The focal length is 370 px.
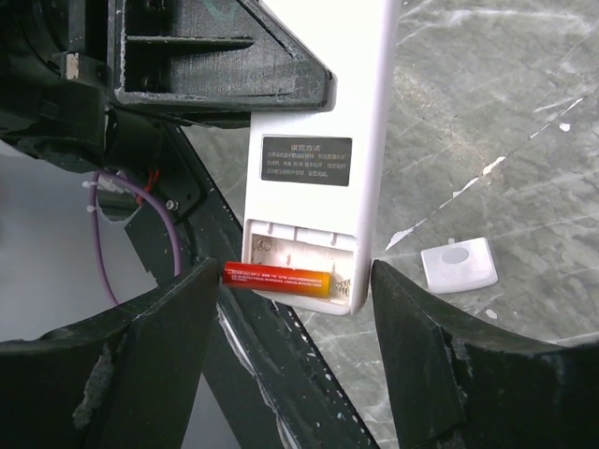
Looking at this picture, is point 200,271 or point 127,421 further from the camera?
point 200,271

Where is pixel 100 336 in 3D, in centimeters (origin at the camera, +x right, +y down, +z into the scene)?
(-4.1, 2.3, 7.3)

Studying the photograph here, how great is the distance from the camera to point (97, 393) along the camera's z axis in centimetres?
6.5

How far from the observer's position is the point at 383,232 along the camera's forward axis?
305 millimetres

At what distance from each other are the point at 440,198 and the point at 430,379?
0.23m

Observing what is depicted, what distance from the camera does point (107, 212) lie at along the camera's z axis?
442mm

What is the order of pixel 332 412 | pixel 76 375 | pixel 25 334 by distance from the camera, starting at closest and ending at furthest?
1. pixel 76 375
2. pixel 332 412
3. pixel 25 334

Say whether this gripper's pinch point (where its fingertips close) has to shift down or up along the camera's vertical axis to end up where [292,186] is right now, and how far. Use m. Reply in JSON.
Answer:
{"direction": "up", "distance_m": 0.032}

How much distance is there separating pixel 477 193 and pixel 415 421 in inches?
8.88

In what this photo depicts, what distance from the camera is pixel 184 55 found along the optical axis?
14.7 cm

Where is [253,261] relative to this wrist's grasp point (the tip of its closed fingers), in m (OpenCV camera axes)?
(-0.017, -0.002, 0.007)

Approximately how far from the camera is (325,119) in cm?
13.1

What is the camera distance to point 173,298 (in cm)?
10.1

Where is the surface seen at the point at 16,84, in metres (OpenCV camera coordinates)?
(-0.171, -0.081, 0.215)

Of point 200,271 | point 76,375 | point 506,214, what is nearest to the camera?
point 76,375

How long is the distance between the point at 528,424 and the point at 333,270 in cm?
9.4

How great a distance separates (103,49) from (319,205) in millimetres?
109

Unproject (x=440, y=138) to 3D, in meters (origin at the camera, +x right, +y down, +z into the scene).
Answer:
(0.107, -0.066, 0.292)

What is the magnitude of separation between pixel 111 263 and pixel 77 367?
0.42 m

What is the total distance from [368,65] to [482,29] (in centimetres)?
22.3

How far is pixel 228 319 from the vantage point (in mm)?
359

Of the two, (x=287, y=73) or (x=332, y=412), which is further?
(x=332, y=412)

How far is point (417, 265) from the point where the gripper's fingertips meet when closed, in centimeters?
17.1

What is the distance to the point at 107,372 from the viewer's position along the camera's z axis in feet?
0.22

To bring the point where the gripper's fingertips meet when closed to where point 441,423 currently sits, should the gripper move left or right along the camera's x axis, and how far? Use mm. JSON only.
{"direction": "right", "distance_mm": 32}

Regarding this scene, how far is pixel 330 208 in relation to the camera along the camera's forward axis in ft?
0.44

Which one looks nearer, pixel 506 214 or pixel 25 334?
pixel 506 214
